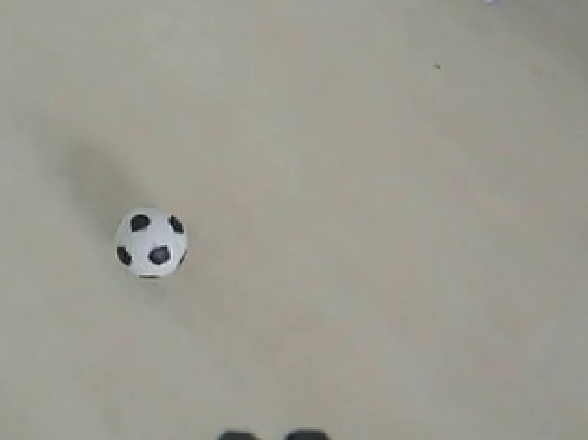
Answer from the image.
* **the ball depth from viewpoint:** 42.4 cm
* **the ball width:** 3.3 cm
